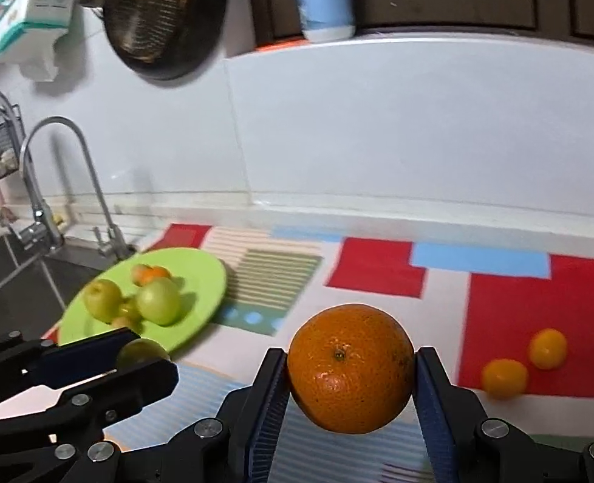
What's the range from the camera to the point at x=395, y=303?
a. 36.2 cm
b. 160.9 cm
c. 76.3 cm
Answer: a
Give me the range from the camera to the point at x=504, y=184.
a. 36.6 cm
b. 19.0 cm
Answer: a
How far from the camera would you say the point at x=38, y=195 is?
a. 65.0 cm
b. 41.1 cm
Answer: a
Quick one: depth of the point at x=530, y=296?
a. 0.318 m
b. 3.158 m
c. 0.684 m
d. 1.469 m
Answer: a
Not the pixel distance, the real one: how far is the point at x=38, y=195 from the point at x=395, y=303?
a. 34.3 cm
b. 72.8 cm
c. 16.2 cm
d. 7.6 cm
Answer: b
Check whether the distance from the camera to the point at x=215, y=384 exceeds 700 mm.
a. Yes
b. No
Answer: b
